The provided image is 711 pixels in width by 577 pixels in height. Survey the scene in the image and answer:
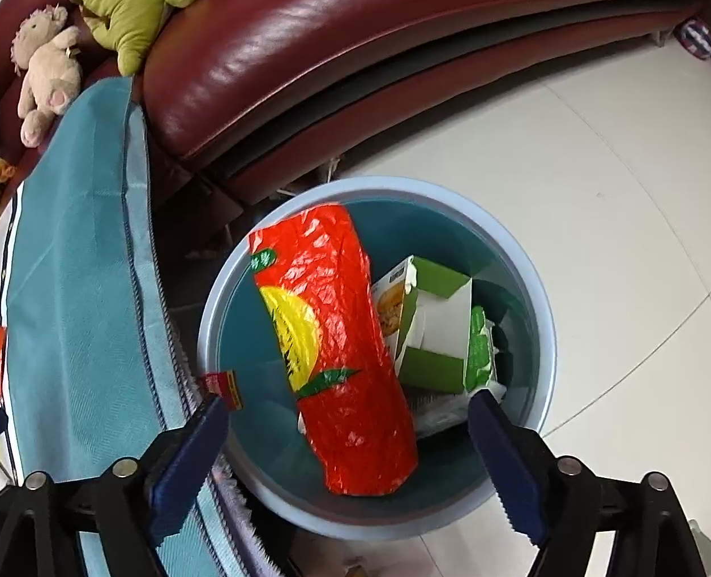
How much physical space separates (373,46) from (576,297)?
54.8 centimetres

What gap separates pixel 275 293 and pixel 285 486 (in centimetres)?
12.8

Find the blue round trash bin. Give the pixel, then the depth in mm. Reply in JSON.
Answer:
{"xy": [544, 326], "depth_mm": 175}

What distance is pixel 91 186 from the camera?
23.0 cm

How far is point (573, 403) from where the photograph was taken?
510mm

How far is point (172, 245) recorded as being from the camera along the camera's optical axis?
63.0 centimetres

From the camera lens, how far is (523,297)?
0.188 metres

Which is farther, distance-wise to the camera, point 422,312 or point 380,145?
point 380,145

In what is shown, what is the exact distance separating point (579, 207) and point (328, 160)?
1.705ft

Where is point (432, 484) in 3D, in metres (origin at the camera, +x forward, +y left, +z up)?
(0.199, -0.052, -0.128)

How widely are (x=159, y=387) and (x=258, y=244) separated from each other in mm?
115

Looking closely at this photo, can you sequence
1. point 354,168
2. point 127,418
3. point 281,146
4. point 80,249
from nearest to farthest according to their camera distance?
point 127,418 → point 80,249 → point 281,146 → point 354,168

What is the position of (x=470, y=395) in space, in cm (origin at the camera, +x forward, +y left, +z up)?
(23.4, -8.3, -7.6)

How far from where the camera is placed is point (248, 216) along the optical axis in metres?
0.777

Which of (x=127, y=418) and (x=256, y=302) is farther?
(x=256, y=302)

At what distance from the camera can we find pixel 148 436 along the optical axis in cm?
15.7

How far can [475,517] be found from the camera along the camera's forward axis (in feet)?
1.643

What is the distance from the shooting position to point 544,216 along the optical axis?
0.614 metres
